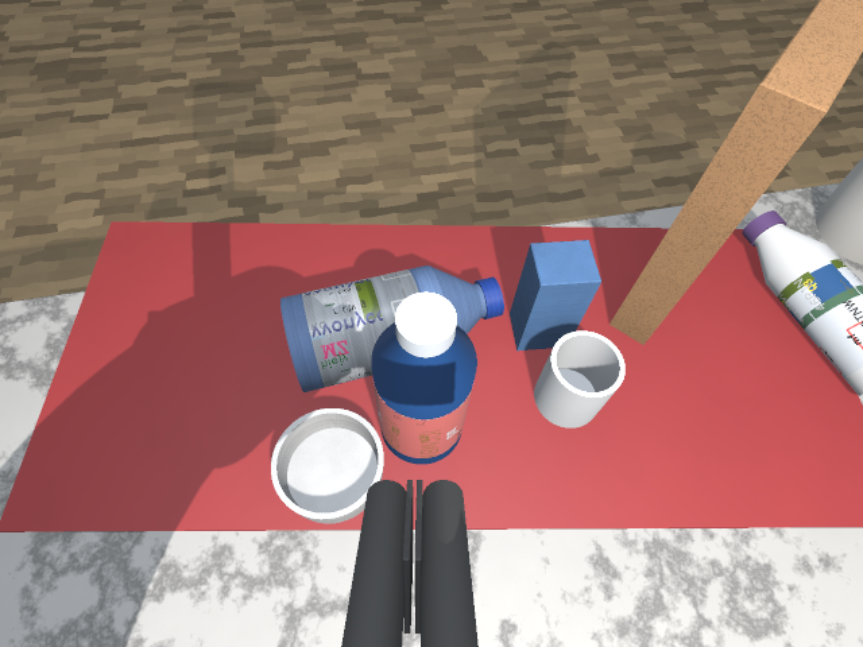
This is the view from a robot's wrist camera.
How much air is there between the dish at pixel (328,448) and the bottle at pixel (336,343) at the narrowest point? 16 mm.
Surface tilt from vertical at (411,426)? 0°.
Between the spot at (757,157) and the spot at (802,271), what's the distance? 196 mm.
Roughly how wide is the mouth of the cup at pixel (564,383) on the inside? 42 mm.
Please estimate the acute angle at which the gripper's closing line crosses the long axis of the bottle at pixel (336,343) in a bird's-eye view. 16°.
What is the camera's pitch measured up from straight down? 30°.
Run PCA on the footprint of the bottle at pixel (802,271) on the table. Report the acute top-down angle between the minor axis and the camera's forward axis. 69°.
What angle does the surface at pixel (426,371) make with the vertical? 29°.
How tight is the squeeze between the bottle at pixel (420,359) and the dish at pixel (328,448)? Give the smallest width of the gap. 4 mm.
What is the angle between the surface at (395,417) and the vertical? 0°.
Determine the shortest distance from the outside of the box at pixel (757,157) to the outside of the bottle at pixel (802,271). 16 mm.
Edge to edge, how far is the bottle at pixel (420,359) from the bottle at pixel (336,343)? 5 mm.
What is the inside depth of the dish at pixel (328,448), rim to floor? 24 mm.
